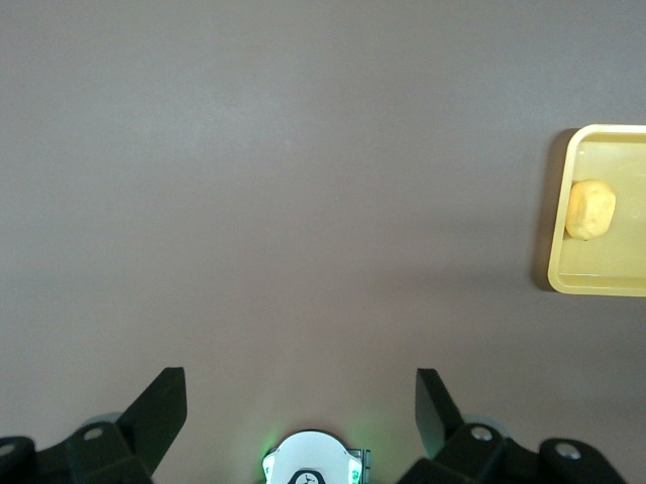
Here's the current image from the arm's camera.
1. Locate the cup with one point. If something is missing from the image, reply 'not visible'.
not visible
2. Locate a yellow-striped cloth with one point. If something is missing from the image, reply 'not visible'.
not visible
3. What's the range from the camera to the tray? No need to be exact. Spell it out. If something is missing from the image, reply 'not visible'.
Six hundred eighteen millimetres.
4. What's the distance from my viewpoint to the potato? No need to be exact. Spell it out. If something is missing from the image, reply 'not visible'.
Five hundred sixty-five millimetres.
